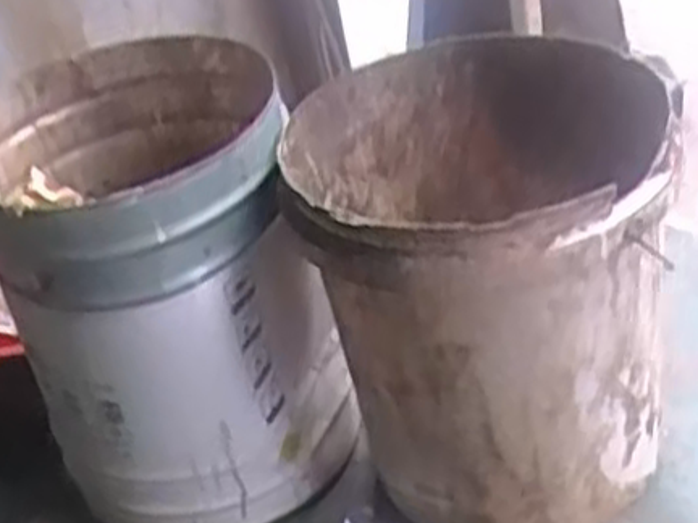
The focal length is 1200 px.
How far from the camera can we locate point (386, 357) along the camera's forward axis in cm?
85.7

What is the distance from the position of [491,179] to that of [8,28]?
0.559m

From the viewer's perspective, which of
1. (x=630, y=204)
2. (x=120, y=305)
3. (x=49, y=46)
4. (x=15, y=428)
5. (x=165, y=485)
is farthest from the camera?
(x=49, y=46)

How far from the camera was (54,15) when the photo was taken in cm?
126.9

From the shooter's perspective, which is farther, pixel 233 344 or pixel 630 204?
pixel 233 344

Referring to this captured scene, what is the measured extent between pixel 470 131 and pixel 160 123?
269mm

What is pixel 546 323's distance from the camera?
2.647ft

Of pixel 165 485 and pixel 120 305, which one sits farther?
pixel 165 485

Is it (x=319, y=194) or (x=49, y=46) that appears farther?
(x=49, y=46)

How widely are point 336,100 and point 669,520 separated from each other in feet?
1.371

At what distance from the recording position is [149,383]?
0.890 metres

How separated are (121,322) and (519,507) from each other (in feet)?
1.065

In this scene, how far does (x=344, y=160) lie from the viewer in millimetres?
946

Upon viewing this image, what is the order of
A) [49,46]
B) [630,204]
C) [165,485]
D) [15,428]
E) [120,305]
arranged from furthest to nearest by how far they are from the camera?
[49,46] → [15,428] → [165,485] → [120,305] → [630,204]

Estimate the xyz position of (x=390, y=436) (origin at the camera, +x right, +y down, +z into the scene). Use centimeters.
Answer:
(3.2, 13.4, 91.4)

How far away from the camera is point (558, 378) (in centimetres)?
84.4

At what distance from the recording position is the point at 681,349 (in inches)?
42.89

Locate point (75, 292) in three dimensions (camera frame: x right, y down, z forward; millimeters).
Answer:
(-187, 21, 835)

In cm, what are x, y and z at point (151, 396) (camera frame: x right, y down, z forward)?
(-14.6, 10.0, 89.8)

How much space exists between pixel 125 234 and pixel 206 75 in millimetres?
253

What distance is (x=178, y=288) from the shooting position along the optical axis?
0.842 metres

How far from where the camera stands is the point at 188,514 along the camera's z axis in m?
0.961

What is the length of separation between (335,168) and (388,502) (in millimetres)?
280
